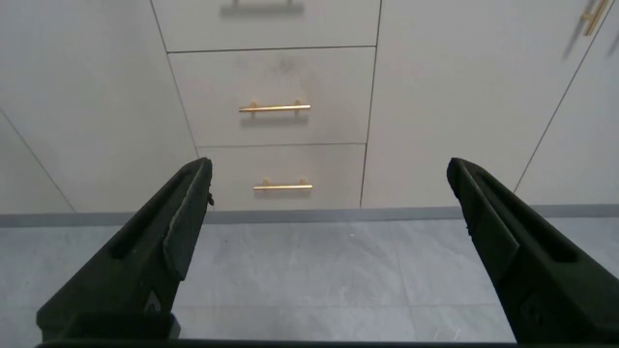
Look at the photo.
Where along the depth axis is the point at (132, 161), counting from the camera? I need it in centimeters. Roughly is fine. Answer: About 81 centimeters
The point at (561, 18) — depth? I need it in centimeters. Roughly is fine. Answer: About 61 centimeters
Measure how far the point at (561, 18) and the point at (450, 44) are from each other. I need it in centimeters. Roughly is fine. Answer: About 20 centimeters
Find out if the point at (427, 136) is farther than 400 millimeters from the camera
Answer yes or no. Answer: Yes
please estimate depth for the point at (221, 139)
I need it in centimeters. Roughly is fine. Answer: About 76 centimeters
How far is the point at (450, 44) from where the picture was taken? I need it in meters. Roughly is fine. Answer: About 0.64 meters
